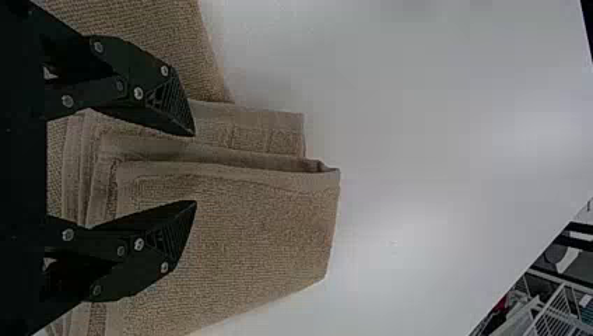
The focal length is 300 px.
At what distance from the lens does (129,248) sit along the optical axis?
0.131 m

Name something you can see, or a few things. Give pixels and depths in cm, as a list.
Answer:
- towel (252, 224): 23.2 cm

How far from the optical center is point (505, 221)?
1.347ft

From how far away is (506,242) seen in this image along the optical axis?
1.357 feet

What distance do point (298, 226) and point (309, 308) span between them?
0.098m

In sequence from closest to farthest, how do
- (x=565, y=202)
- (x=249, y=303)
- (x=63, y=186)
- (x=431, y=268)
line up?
(x=63, y=186) → (x=249, y=303) → (x=431, y=268) → (x=565, y=202)

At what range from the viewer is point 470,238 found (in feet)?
1.253

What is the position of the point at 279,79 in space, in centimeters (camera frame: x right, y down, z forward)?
(-1.9, -7.6, 26.5)

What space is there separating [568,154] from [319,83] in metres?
0.446

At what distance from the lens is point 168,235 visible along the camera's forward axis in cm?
15.5

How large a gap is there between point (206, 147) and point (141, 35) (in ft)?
0.292

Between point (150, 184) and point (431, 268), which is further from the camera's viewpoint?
point (431, 268)

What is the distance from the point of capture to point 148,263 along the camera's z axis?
14.3cm

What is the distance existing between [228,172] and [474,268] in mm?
347

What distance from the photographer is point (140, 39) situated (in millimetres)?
212

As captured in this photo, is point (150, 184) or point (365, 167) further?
point (365, 167)

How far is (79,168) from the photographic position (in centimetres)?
19.7

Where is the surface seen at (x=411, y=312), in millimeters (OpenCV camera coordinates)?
(127, 167, 345)
